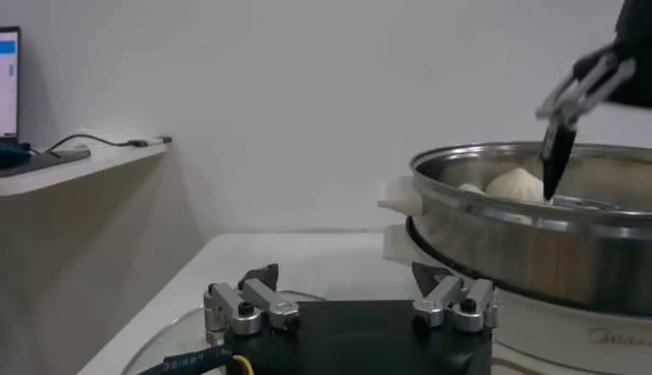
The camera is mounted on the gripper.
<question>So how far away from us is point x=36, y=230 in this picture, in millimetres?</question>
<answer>roughly 828 millimetres</answer>
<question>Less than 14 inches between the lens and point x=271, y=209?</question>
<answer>no</answer>
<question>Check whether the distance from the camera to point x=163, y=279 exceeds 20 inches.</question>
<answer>yes</answer>
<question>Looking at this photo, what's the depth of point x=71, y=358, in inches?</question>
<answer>roughly 36.8 inches</answer>
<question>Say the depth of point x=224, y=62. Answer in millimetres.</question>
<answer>roughly 675 millimetres</answer>
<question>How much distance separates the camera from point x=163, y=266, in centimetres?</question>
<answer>roughly 81.8 centimetres</answer>
